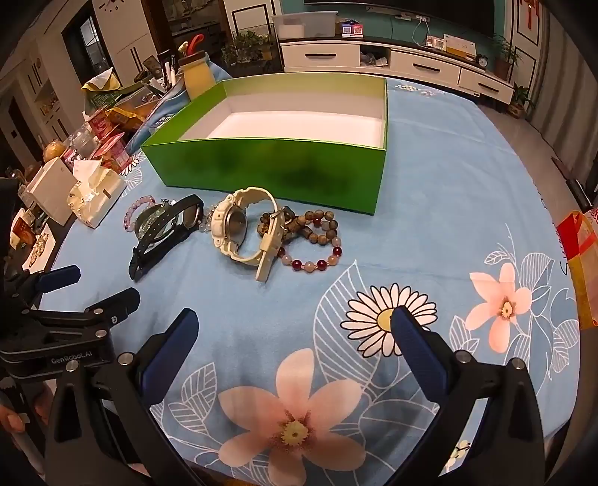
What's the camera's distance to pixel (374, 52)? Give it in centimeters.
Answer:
Roughly 127.2 cm.
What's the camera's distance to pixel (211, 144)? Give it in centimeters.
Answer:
Roughly 19.0 cm.
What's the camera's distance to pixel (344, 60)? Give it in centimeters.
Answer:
Roughly 132.1 cm.
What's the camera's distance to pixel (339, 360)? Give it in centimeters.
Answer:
Roughly 14.5 cm.
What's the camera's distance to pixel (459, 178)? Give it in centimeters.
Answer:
Roughly 22.6 cm.
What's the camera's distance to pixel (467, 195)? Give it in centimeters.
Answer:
Roughly 21.0 cm.
